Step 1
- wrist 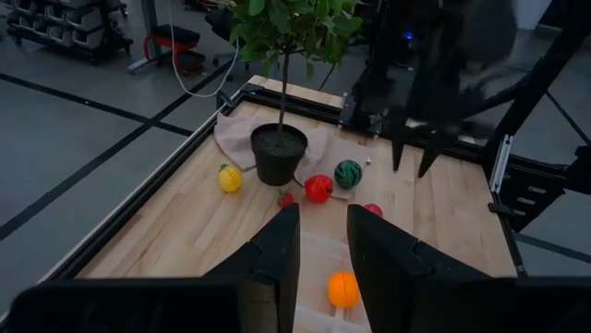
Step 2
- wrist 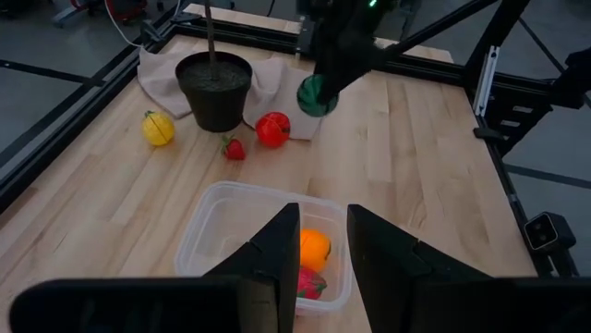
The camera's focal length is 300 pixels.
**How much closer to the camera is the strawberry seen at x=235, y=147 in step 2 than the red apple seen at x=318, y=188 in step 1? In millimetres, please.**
138

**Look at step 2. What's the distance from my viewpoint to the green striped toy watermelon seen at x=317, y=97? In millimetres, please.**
421

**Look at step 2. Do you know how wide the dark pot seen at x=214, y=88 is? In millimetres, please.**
108

